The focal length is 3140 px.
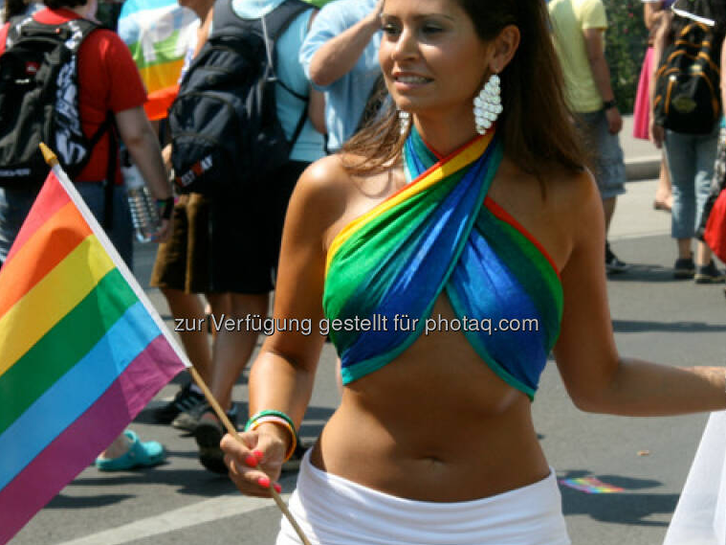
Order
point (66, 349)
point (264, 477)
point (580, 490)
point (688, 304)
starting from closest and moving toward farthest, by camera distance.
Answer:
1. point (264, 477)
2. point (66, 349)
3. point (580, 490)
4. point (688, 304)

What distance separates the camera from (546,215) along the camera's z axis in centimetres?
550

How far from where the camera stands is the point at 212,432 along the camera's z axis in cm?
1129

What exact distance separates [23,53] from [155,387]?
5.45 meters

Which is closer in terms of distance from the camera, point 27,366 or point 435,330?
point 435,330

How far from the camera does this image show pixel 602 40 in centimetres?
1957

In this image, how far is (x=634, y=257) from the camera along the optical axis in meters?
21.6

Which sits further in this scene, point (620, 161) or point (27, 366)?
point (620, 161)

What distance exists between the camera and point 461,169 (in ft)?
18.0

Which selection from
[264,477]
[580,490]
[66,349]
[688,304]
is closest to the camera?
[264,477]

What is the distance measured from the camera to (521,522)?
17.3ft

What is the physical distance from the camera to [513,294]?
5.29 meters

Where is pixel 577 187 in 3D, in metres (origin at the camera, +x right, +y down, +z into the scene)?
(0.38, -0.15, 5.61)

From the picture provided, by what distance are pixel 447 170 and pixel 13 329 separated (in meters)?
1.56

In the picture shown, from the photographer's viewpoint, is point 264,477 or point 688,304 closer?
point 264,477

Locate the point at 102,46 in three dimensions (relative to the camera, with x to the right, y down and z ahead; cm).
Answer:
(-97, -84, 1168)

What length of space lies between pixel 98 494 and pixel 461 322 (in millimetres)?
6339

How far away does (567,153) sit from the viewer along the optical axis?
224 inches

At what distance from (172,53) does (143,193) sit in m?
5.31

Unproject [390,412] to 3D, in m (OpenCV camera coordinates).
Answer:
(0.05, 0.24, 5.35)

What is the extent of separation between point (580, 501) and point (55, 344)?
4.86 metres

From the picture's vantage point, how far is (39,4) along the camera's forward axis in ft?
42.5

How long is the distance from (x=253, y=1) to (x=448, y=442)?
730 centimetres
